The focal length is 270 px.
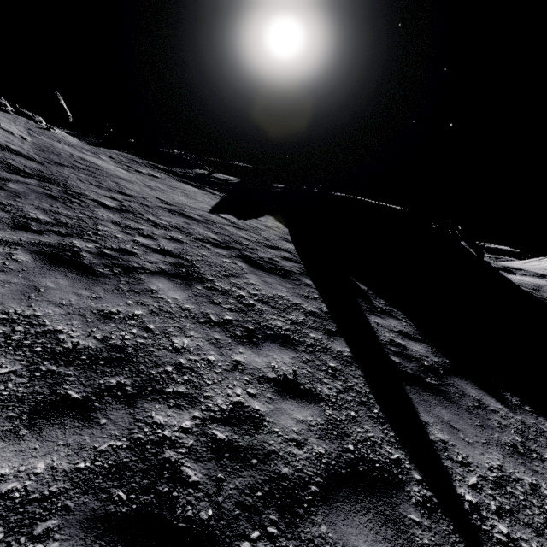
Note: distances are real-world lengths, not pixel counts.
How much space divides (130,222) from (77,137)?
23.7 metres

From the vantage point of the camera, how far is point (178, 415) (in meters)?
2.55

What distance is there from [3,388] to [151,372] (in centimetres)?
114

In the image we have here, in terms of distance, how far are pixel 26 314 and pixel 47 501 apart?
2.12m

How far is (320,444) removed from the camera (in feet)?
9.21

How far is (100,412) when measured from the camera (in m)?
2.34

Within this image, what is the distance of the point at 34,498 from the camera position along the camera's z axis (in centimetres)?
171

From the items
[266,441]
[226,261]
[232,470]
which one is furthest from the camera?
[226,261]

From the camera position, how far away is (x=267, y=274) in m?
6.94

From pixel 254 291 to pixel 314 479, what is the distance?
3.69 m

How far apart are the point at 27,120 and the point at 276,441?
22.2 metres

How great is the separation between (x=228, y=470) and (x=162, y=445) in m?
0.58

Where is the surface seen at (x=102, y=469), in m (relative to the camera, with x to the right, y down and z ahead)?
(-1.23, 1.41, 1.97)

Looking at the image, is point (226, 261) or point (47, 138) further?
point (47, 138)

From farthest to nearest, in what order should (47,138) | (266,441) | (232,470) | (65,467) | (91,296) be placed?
1. (47,138)
2. (91,296)
3. (266,441)
4. (232,470)
5. (65,467)

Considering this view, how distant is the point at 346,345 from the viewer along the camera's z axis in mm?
4926

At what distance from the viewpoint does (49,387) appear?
2391mm

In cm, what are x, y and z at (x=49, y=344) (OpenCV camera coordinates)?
(-228, 73, 279)

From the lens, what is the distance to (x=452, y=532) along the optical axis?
7.98 ft

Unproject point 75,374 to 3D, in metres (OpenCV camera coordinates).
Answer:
(-1.87, 0.96, 2.58)

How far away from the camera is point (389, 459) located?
9.61ft

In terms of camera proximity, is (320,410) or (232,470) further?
(320,410)

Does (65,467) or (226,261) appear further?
(226,261)
